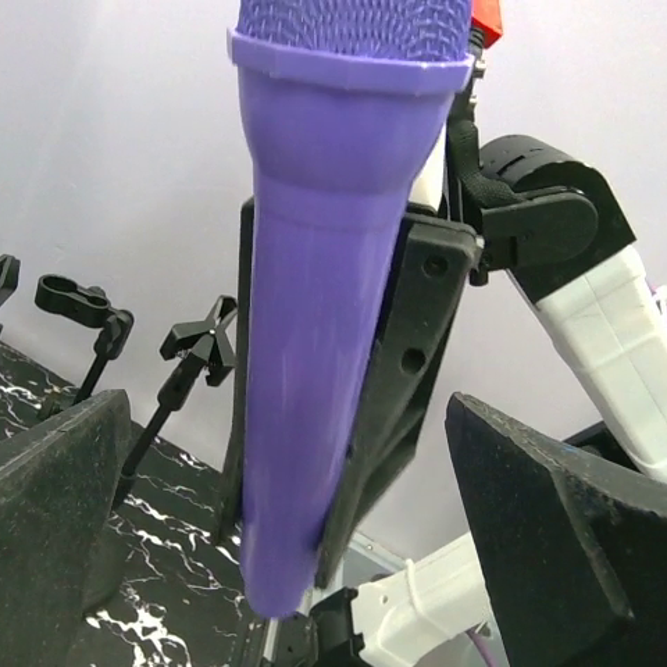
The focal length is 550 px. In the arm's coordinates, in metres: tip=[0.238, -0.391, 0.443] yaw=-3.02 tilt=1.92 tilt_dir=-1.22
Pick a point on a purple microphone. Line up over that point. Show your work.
Purple microphone: pixel (352, 82)
Where the gripper would land: (287, 404)
Offset right in the image ≈ -0.033 m (measured parallel to the ground, though from here the point appears right of the landing spot)
Offset up in the image ≈ -0.019 m (measured parallel to the ground, though from here the point appears above the landing spot)
Image right, in the arm's axes = (cos(yaw), sin(yaw)) = (cos(-3.02), sin(-3.02)) = (-0.993, -0.121)
Image up, in the arm's axes = (-sin(yaw), cos(yaw)) = (0.121, -0.993)
Move = offset right · image right + offset up · image up = -0.033 · (-0.993, -0.121) + (-0.019) · (0.121, -0.993) = (0.030, 0.023) m
Target = tip + move = (0.238, -0.391) + (0.030, 0.023) = (0.268, -0.368) m
Distance to move = √(0.030² + 0.023²) = 0.038 m
Lined up to begin with (within 0.02 m)? 0.038 ≥ 0.02, so no
